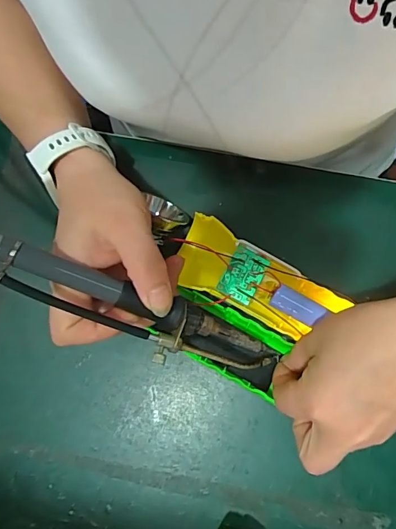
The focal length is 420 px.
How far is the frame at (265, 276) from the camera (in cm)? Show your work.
Endpoints: (189, 228), (353, 306)
Physical size ≈ 12.9 cm
Size in pixels = √((353 − 189)² + (306 − 228)²) = 182 px
Depth = focal length × physical size / size in pixels = 420 × 12.9 / 182 = 29.8 cm
